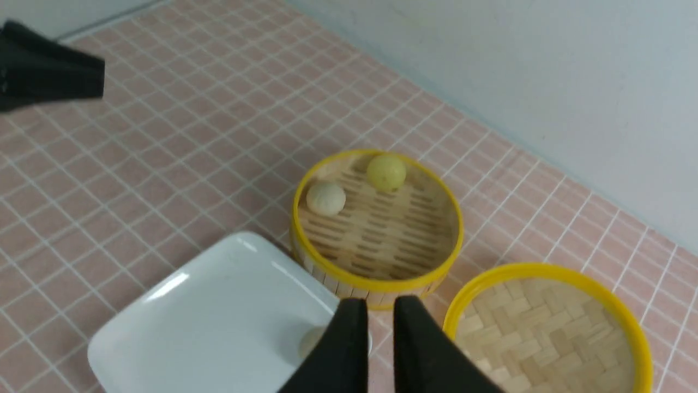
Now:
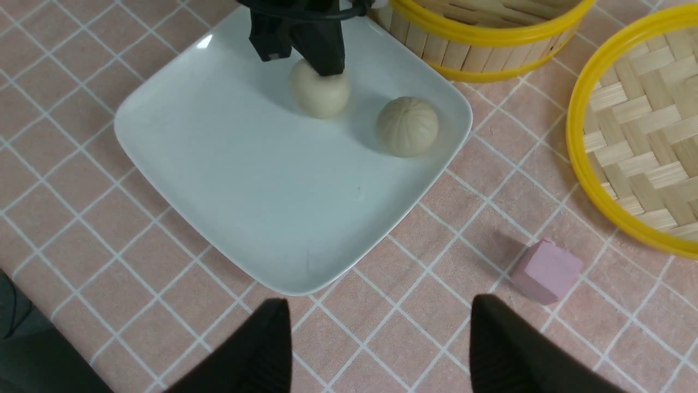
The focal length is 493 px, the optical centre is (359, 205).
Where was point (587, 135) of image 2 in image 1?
hidden
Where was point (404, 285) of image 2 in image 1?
out of view
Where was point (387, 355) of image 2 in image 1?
out of view
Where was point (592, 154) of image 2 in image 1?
hidden
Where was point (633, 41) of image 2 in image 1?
[485, 284]
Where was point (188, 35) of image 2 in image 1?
[155, 274]
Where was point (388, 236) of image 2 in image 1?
out of view
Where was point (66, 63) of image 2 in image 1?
[50, 295]
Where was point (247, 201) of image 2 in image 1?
out of view
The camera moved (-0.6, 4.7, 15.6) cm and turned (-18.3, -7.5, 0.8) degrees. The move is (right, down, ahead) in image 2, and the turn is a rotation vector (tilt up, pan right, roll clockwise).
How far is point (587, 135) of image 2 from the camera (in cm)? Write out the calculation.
Match in image 1: hidden, so can't triangulate
Depth: about 44.2 cm
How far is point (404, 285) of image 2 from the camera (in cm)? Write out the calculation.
Match in image 1: out of view, so can't triangulate
Depth: about 39.9 cm
